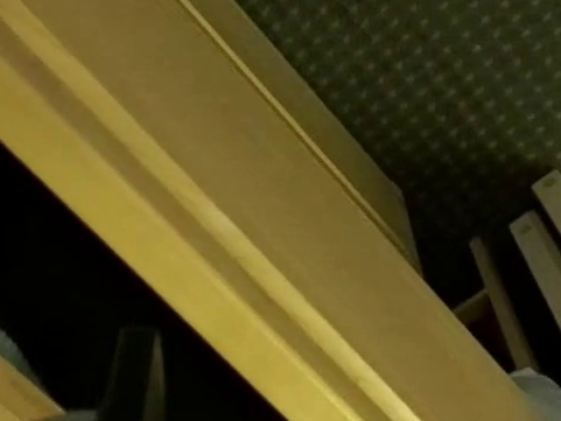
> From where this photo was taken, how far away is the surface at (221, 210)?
0.283 metres.
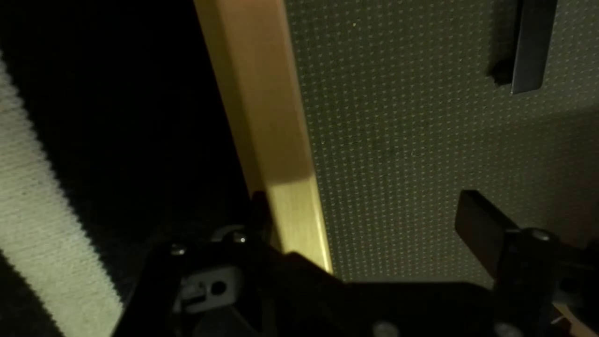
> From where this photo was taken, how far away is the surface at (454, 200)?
1.022 metres.
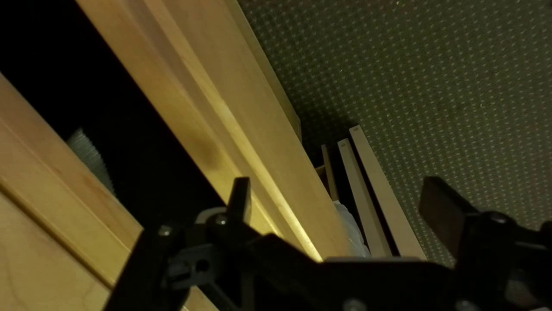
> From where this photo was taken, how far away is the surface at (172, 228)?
0.109 metres.
